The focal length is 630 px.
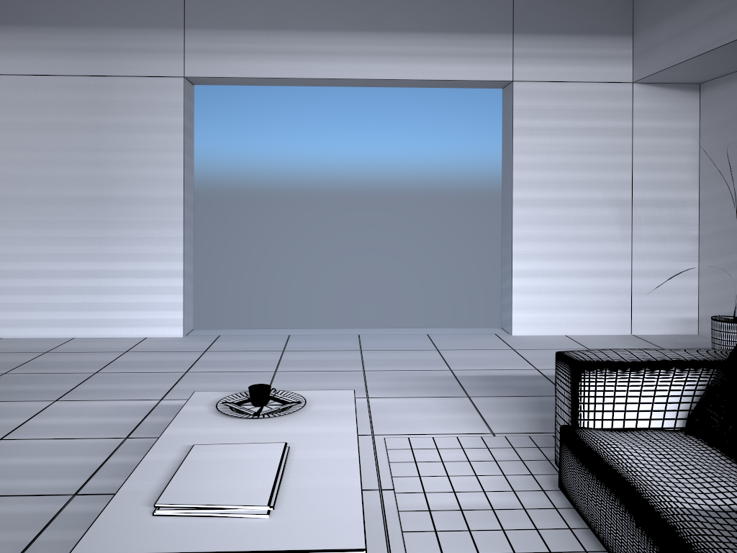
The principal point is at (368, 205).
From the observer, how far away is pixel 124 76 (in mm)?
5390

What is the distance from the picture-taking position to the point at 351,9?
5.47 metres

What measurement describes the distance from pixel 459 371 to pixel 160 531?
10.2ft

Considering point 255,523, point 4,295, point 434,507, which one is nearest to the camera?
point 255,523

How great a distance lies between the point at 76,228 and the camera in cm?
538

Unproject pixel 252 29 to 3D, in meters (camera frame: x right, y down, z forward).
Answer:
(-1.00, -1.51, 5.43)

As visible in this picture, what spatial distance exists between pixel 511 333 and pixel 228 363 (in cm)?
247

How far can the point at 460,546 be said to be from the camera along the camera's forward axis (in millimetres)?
2131

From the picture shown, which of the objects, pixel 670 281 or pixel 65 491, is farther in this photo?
pixel 670 281

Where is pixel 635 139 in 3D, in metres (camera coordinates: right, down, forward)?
(2.35, -0.59, 5.59)

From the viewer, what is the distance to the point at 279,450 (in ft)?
6.23

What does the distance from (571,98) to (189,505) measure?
16.0 feet

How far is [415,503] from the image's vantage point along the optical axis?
2.43 metres

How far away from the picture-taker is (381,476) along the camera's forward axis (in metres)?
2.68

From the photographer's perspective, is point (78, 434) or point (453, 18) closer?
point (78, 434)

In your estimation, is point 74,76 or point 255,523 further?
point 74,76

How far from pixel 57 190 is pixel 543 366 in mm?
4167

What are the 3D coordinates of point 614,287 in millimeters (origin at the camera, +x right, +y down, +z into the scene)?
(2163, 719, 5584)

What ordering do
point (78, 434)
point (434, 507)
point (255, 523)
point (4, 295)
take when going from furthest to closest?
point (4, 295) > point (78, 434) > point (434, 507) > point (255, 523)

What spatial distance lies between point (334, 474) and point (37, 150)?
15.2 ft

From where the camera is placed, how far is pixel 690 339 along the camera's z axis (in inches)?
213

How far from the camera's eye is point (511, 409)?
11.7 ft

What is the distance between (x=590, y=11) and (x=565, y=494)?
14.5 feet
